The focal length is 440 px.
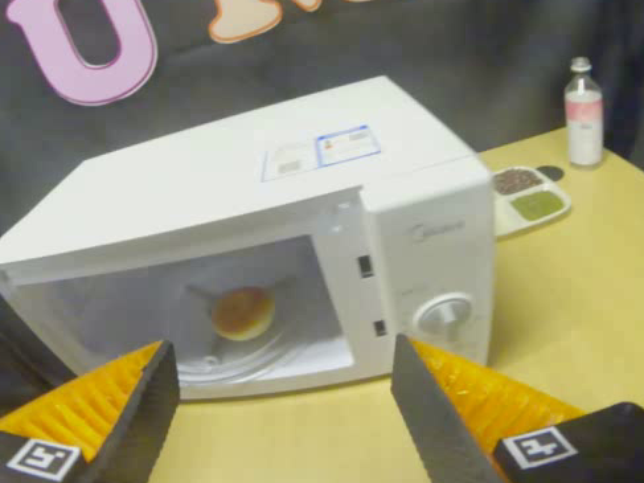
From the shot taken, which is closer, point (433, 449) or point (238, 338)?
point (433, 449)

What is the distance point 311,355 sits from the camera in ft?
1.314

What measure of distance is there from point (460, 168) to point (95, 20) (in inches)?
26.50

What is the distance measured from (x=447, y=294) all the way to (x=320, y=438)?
201mm

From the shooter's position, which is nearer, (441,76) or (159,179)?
(159,179)

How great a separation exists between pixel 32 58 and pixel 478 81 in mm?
829

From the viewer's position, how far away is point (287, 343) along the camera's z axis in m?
0.419

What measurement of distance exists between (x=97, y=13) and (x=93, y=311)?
0.560 meters

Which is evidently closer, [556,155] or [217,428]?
[217,428]

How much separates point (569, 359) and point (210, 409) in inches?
14.39

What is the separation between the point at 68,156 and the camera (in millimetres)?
707

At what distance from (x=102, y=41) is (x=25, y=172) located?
0.367 meters

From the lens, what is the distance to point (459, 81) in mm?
654

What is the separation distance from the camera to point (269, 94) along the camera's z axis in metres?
0.658

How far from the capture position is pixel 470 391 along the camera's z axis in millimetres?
113

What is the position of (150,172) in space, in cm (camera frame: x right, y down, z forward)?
(-16.7, -7.2, 37.9)

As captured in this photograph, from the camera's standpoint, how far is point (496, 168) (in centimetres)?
68.2

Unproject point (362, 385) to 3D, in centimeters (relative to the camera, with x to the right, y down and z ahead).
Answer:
(4.4, 16.7, 40.5)

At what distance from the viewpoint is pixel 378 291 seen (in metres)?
0.326

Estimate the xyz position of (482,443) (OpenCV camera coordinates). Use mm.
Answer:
(40, 59, 89)

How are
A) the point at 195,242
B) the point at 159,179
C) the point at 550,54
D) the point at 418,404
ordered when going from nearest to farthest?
the point at 418,404 < the point at 195,242 < the point at 159,179 < the point at 550,54

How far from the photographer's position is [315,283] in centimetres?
48.6

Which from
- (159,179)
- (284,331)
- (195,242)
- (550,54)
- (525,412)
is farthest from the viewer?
(550,54)
